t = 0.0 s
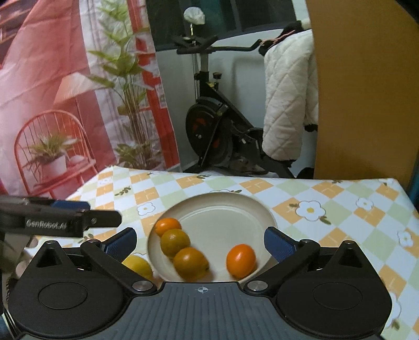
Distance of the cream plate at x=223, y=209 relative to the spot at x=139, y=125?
The distance is about 33.9 inches.
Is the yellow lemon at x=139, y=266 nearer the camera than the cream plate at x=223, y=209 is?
yes
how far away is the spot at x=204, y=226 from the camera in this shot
12.6 inches or so.
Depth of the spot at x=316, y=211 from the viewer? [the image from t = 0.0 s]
It's about 11.8 inches away.
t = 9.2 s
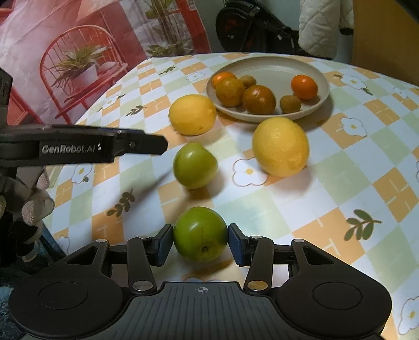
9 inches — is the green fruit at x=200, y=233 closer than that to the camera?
yes
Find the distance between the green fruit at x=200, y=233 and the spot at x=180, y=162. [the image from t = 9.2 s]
The distance is about 3.4 inches.
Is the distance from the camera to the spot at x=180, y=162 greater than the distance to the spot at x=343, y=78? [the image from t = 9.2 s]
no
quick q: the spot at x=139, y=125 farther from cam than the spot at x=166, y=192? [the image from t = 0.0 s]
yes
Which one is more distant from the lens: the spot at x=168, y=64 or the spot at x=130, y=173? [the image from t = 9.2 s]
Farther: the spot at x=168, y=64
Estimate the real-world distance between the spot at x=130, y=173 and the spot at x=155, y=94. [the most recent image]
roughly 8.4 inches
